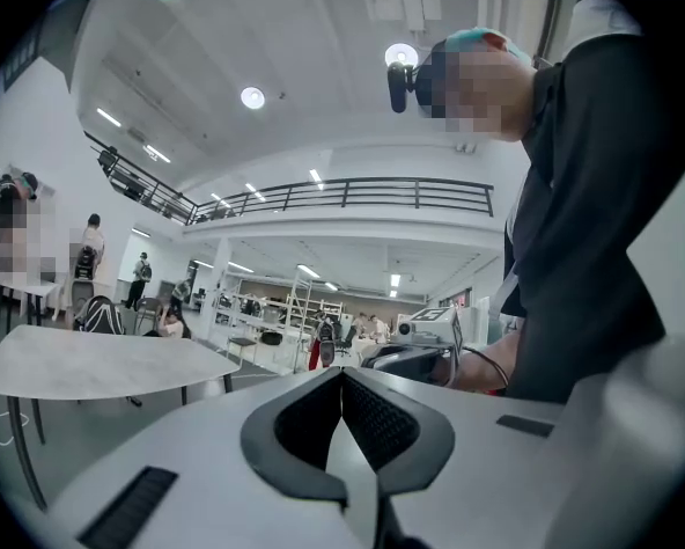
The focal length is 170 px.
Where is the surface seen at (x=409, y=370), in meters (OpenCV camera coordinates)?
(0.080, 0.114, 0.186)

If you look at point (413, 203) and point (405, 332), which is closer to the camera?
point (405, 332)

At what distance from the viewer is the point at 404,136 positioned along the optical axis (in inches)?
126.53

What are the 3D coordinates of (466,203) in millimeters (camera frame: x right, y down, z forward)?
(2119, -1230, 2530)

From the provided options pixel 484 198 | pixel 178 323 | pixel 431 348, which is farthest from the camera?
pixel 484 198

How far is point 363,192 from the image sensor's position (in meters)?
3.123

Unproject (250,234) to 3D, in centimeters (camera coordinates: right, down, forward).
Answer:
(-191.3, -84.6, 336.3)

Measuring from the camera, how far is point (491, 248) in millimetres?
2068

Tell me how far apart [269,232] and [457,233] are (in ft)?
10.663

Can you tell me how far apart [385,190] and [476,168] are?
1958mm

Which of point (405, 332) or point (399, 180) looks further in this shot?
point (399, 180)

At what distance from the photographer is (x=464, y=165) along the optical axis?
2789 mm

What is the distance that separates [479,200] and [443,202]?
0.670 metres

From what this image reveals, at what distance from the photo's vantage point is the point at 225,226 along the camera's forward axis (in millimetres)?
3614

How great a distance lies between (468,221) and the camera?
2.187 meters

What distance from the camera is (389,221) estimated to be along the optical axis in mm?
2584

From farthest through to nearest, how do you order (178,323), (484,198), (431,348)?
(484,198) > (178,323) > (431,348)

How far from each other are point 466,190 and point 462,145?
1.211m

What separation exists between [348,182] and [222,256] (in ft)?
10.488

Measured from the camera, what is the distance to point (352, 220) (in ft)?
9.048

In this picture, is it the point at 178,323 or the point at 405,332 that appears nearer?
the point at 405,332

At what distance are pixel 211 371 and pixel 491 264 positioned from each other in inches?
150.94

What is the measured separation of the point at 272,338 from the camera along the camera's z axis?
298.0 centimetres
